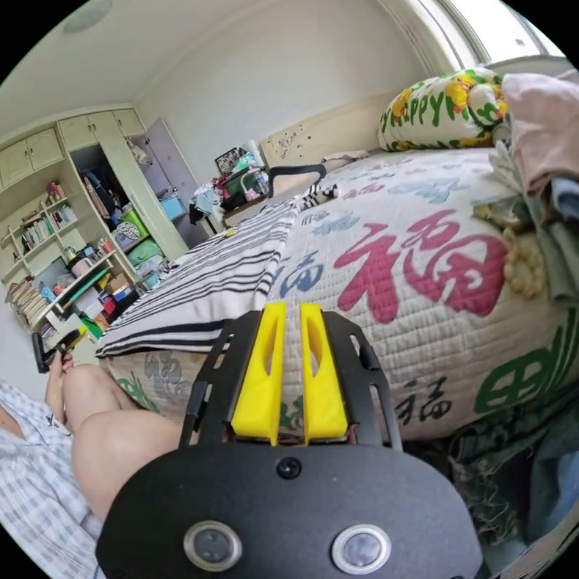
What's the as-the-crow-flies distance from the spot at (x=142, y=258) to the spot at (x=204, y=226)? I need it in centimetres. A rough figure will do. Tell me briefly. Around 96 centimeters.
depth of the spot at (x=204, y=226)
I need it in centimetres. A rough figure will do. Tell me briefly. Estimated at 256 centimeters.
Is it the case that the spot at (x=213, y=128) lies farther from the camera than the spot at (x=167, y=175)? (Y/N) N
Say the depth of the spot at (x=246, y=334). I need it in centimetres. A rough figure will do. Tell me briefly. Somewhere near 9 centimeters.
